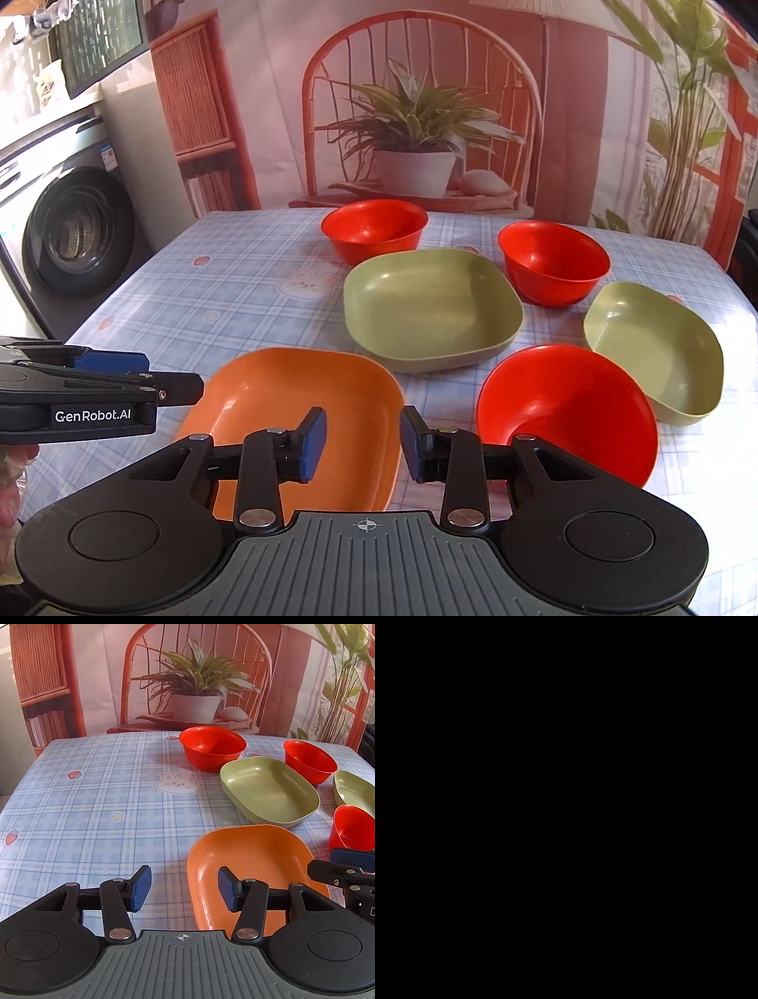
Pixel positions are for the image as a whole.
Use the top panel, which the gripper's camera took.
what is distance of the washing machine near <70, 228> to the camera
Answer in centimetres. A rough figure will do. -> Looks like 103 cm.
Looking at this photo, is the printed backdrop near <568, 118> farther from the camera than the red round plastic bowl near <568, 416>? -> Yep.
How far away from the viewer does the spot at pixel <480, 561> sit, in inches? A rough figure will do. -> Roughly 2 in from the viewpoint.
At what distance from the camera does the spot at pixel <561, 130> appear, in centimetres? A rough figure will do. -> Its depth is about 45 cm.
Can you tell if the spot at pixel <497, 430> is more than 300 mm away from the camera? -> Nope.
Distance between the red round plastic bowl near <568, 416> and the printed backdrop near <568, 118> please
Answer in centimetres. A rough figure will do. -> Straight line: 50 cm.
